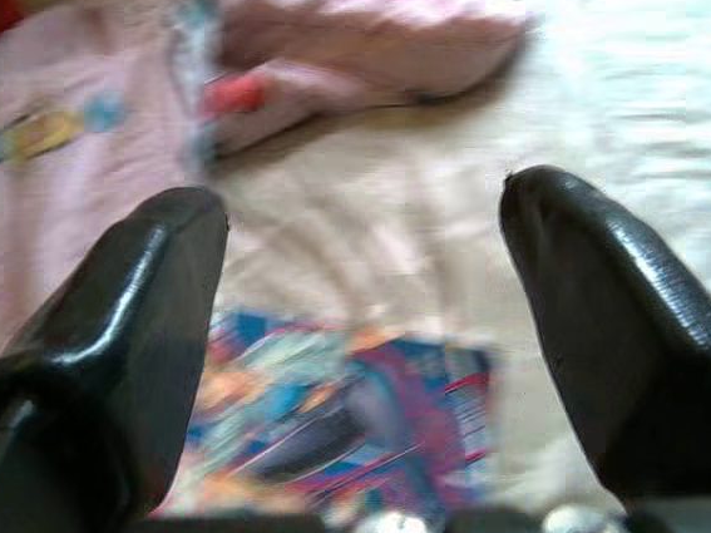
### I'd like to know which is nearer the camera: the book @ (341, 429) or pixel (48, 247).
Looks like the book @ (341, 429).

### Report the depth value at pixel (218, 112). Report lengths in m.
Its depth is about 0.426 m.

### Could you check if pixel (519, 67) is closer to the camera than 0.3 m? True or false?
false

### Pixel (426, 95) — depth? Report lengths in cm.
48.4 cm or so.

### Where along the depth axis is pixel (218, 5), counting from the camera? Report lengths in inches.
Roughly 18.1 in from the viewpoint.

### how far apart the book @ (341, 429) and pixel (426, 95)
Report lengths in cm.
Roughly 33.0 cm.

